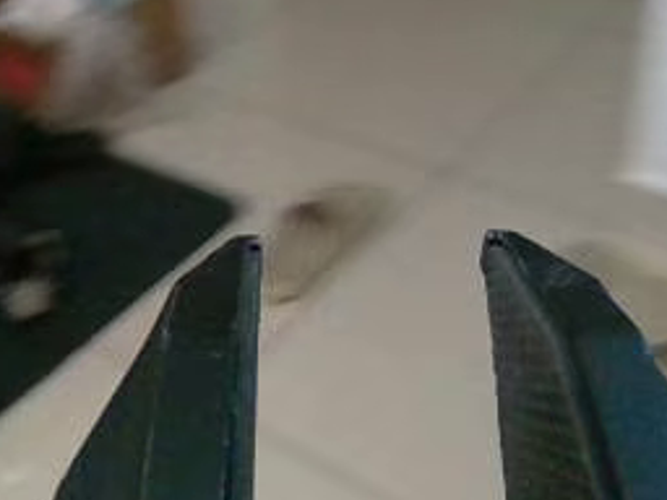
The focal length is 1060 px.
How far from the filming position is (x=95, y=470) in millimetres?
78

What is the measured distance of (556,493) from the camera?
84 mm

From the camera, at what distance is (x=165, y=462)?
75 millimetres

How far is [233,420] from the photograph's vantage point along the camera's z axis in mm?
79

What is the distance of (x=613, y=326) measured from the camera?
8.9 cm

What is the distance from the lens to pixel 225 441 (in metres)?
0.077

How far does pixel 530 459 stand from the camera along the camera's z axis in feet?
0.301
